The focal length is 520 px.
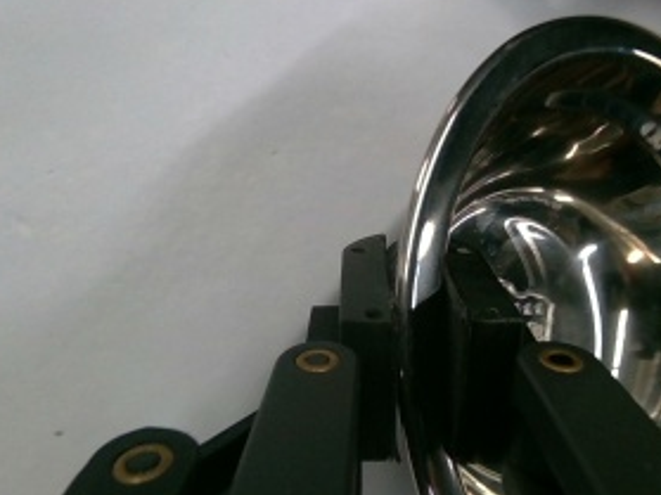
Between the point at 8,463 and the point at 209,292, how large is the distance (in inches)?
1.98

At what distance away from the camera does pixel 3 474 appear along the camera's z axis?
0.336 feet

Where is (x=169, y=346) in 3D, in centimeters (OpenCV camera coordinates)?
(-3.6, 2.2, 11.6)

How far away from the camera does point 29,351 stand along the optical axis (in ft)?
0.35

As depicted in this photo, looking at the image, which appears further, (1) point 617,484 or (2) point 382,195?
(2) point 382,195

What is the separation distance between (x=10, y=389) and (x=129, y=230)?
0.04 meters

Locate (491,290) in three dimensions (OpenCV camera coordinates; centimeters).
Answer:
(2.7, 0.7, 8.3)

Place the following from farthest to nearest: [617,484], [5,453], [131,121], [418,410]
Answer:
[131,121] → [5,453] → [418,410] → [617,484]

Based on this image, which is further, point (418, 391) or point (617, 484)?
point (418, 391)

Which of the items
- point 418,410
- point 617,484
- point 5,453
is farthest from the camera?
point 5,453

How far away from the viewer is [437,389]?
84 mm

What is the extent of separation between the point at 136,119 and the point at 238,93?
0.03m

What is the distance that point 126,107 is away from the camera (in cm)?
12.4

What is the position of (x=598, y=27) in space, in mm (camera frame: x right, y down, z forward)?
(63, -52, 117)

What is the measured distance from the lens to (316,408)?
0.06 metres

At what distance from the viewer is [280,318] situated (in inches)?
4.95

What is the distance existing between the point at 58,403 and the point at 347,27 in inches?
4.73

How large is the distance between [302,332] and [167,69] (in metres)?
0.07

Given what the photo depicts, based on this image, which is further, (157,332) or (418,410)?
(157,332)

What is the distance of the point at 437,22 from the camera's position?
0.16 m

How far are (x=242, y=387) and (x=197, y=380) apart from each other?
0.034 ft

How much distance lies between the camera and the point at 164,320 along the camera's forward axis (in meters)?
0.12

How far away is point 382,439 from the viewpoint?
80 millimetres
